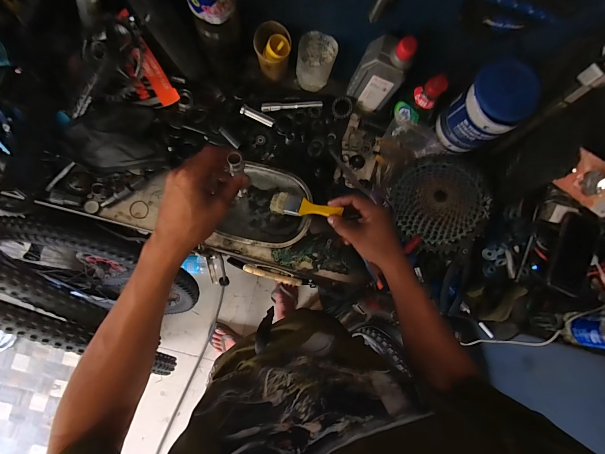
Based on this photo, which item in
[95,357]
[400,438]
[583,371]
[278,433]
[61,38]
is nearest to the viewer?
[400,438]

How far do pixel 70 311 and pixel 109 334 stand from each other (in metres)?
0.540

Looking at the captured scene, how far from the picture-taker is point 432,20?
0.490m

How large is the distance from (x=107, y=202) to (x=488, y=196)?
0.731 m

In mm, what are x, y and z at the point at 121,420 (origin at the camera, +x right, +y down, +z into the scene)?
(-197, 211, 306)

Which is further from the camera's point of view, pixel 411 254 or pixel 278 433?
pixel 411 254

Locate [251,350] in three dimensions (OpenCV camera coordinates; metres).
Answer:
(-0.093, 0.225, 0.525)

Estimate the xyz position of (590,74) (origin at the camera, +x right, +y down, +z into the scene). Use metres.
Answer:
(0.376, -0.198, 0.414)

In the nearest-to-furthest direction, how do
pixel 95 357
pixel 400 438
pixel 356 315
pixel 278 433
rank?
pixel 400 438 < pixel 278 433 < pixel 95 357 < pixel 356 315

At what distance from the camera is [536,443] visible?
21.3cm

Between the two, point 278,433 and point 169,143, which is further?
point 169,143

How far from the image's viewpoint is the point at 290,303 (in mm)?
1330

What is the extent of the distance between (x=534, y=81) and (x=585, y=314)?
0.449 metres

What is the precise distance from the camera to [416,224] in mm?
595

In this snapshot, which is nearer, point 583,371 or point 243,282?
point 583,371

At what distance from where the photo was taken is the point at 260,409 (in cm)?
30.9

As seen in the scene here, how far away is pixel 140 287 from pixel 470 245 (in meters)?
0.566

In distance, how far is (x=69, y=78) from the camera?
0.554 meters

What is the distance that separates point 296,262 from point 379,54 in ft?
1.278

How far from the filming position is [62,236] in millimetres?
724

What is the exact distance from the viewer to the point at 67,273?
113.8cm

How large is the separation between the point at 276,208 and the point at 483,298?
430mm

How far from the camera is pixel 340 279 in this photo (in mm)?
605
